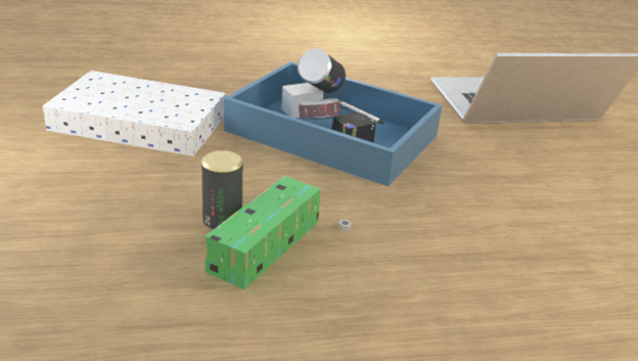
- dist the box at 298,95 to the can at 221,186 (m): 0.46
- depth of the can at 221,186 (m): 1.16
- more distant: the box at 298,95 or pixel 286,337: box at 298,95
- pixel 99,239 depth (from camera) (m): 1.17
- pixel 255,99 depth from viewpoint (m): 1.57
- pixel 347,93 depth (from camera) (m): 1.63
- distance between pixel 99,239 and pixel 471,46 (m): 1.30
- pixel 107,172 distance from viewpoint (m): 1.35
